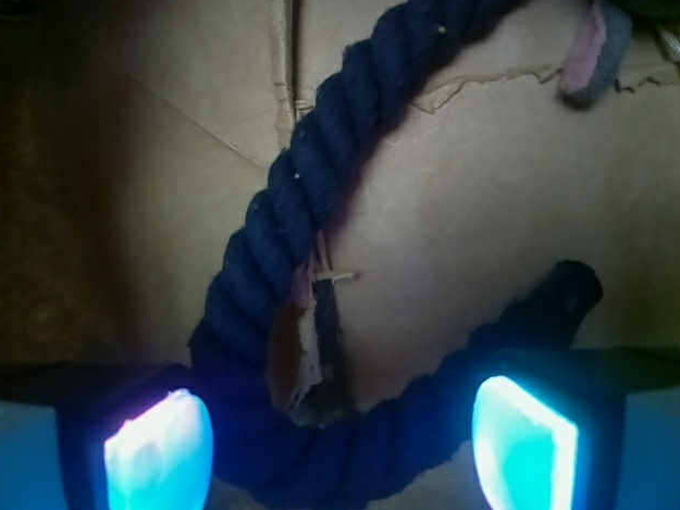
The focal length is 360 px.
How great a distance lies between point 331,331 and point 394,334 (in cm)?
1.9

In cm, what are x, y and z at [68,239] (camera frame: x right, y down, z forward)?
(-9.7, -0.6, 12.0)

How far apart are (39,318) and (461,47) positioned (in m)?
0.154

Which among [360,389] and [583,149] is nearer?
[583,149]

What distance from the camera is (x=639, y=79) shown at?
3.13 inches

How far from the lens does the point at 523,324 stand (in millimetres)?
83

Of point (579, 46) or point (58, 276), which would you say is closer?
point (579, 46)

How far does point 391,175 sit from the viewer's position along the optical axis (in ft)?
0.315

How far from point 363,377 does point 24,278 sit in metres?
0.118

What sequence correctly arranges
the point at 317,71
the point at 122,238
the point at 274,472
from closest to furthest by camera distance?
the point at 274,472
the point at 317,71
the point at 122,238

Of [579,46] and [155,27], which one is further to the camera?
[155,27]

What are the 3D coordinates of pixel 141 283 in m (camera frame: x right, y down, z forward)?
(-0.068, 0.010, 0.119)

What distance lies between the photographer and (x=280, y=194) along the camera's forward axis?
0.259 feet

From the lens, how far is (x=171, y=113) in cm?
10.4

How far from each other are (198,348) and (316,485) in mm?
39

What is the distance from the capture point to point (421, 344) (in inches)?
4.14

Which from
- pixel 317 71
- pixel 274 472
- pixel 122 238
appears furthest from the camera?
pixel 122 238

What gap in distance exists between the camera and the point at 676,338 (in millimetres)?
91

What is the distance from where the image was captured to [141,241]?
116mm

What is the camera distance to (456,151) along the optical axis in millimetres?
92

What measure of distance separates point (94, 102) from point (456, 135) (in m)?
0.111

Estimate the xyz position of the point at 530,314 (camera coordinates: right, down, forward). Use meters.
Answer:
(0.044, 0.014, 0.083)

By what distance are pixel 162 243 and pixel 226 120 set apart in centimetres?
4.5
